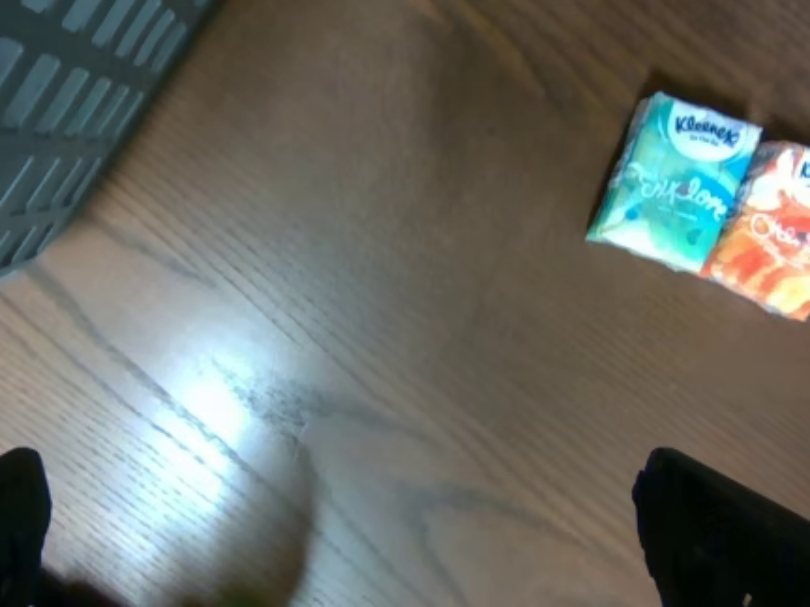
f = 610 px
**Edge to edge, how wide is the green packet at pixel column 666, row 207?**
2.2 inches

